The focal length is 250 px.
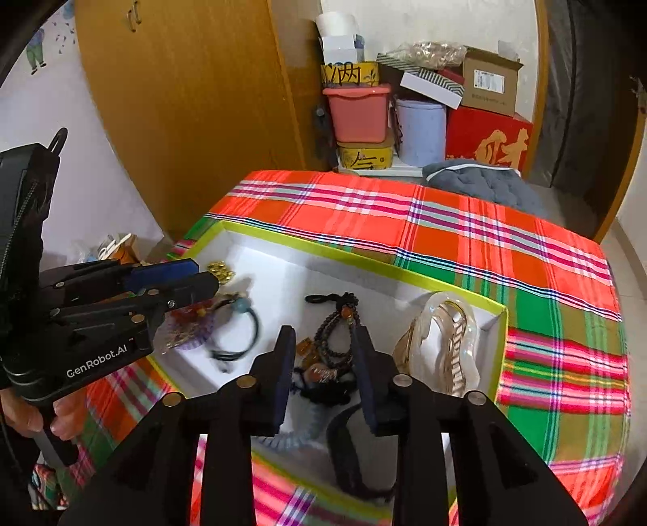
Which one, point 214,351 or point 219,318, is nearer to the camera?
point 214,351

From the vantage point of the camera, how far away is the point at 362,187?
11.81 inches

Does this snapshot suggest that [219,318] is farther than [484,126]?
No

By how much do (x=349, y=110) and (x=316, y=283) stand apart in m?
0.718

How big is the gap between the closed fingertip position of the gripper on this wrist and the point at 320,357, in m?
0.038

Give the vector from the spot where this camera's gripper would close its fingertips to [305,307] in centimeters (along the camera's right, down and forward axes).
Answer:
(-1.5, -0.7, 7.2)

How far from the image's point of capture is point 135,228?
89.7 cm

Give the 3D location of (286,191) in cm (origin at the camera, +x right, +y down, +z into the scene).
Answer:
(-4.8, -10.7, 32.1)

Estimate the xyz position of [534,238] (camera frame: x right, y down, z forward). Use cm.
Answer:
(24.8, -3.8, 20.9)

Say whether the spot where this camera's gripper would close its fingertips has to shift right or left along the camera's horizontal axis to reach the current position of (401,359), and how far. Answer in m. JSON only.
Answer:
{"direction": "right", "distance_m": 0.049}

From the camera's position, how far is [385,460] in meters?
0.118

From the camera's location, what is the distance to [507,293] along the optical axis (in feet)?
0.583

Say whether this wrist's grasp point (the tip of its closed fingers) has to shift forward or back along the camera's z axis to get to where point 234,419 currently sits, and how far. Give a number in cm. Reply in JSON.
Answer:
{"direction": "back", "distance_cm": 6.9}

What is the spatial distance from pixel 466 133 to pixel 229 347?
1016 millimetres

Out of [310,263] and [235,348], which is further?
[310,263]

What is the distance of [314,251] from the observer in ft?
0.684

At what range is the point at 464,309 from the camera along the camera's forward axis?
0.143 m

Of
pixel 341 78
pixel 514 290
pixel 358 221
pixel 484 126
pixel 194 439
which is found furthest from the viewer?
pixel 484 126

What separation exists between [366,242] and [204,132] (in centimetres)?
65.1

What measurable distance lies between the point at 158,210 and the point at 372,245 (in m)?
1.077

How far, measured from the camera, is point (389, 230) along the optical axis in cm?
24.5

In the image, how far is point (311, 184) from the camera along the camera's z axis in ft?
1.054

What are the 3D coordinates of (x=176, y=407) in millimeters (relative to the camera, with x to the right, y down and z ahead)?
(-46, 44, 61)

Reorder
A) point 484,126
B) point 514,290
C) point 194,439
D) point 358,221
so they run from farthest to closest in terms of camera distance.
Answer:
point 484,126, point 358,221, point 514,290, point 194,439

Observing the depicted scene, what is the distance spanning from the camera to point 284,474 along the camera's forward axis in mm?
100

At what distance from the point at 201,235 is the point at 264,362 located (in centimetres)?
25.5

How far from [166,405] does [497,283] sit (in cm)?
24.7
